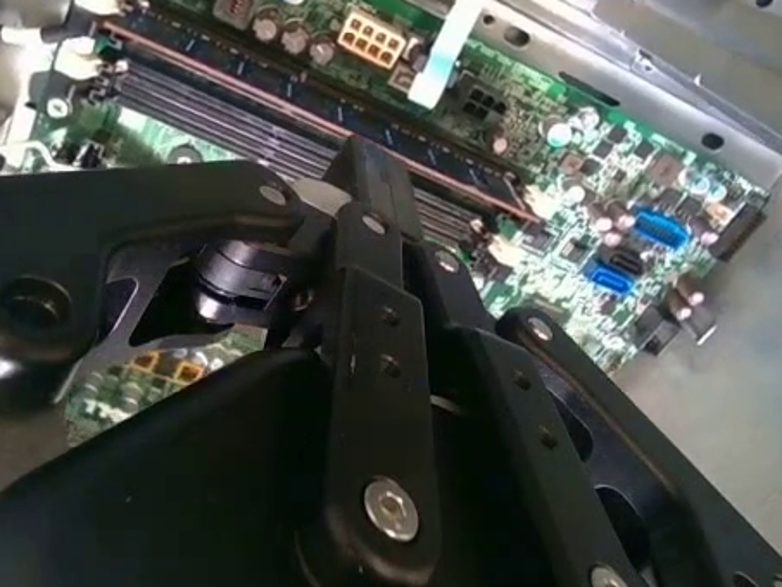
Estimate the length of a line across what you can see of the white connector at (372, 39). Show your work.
Actual size: about 1.9 cm
Opposite edges: (343, 24), (401, 54)
Size in the image = sqrt((401 - 343)^2 + (54 - 24)^2) = 65 px
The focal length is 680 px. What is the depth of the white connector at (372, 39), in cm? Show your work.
Depth = focal length * actual size / size in the image = 680 * 1.9 / 65 = 19.9 cm
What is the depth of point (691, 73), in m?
0.165
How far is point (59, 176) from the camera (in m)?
0.088
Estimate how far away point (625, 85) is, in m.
0.235
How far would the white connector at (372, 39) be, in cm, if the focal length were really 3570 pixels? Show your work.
Depth = focal length * actual size / size in the image = 3570 * 1.9 / 65 = 104.4 cm
